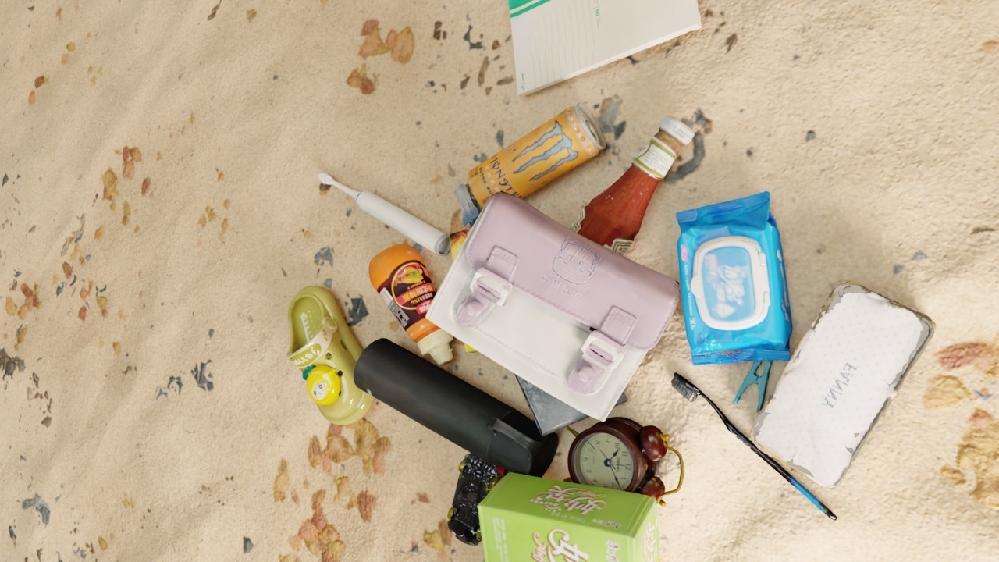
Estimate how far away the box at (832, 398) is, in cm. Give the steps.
Endpoints: (891, 300), (788, 465)
Real size ≈ 16.9 cm
Size in the image = sqrt((891 - 788)^2 + (465 - 300)^2) = 195 px
Focal length ≈ 720 px
Depth = focal length * real size / size in the image = 720 * 16.9 / 195 = 62.4 cm
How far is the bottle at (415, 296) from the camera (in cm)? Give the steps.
Endpoints: (385, 248), (444, 365)
Real size ≈ 15.2 cm
Size in the image = sqrt((444 - 385)^2 + (365 - 248)^2) = 131 px
Depth = focal length * real size / size in the image = 720 * 15.2 / 131 = 83.5 cm
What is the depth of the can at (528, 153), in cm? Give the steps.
Endpoints: (473, 199), (596, 122)
Real size ≈ 15.7 cm
Size in the image = sqrt((596 - 473)^2 + (199 - 122)^2) = 145 px
Depth = focal length * real size / size in the image = 720 * 15.7 / 145 = 78.0 cm
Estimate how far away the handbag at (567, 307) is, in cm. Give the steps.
Endpoints: (465, 240), (656, 346)
Real size ≈ 20.7 cm
Size in the image = sqrt((656 - 465)^2 + (346 - 240)^2) = 218 px
Depth = focal length * real size / size in the image = 720 * 20.7 / 218 = 68.4 cm
